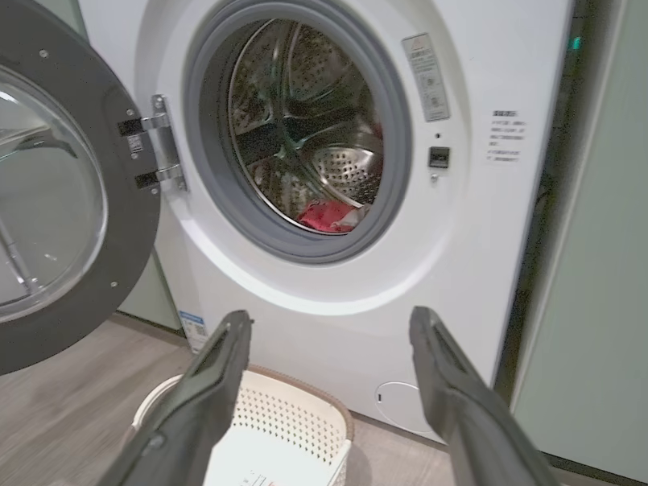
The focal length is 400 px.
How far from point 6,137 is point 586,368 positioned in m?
0.72

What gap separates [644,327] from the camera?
398 mm

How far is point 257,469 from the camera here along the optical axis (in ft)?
2.02

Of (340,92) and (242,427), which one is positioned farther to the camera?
(340,92)

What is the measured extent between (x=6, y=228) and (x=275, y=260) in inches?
13.69

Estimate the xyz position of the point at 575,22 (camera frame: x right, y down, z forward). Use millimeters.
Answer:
(209, -184, 323)

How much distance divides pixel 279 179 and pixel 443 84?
50.9 centimetres

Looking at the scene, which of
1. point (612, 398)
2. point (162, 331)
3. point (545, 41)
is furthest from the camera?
point (162, 331)

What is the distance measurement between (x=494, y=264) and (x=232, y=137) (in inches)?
17.51

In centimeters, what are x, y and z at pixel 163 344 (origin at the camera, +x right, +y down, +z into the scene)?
(-39.0, 25.0, 94.4)

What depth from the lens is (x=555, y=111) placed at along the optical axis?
35.9 centimetres

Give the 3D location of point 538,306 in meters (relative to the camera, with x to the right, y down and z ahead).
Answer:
(0.249, 0.075, 0.449)

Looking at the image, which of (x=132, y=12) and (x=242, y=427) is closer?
(x=132, y=12)

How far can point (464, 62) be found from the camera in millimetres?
359

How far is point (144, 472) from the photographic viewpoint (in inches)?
2.35

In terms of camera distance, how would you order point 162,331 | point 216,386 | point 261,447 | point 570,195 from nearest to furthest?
point 216,386 → point 570,195 → point 261,447 → point 162,331

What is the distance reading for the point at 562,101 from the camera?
0.36m

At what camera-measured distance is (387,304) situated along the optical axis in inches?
20.92

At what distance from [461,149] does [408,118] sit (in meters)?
0.07

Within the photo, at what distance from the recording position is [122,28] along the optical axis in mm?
519

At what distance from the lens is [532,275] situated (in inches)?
18.15

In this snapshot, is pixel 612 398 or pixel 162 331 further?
pixel 162 331

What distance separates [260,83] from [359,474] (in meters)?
0.73
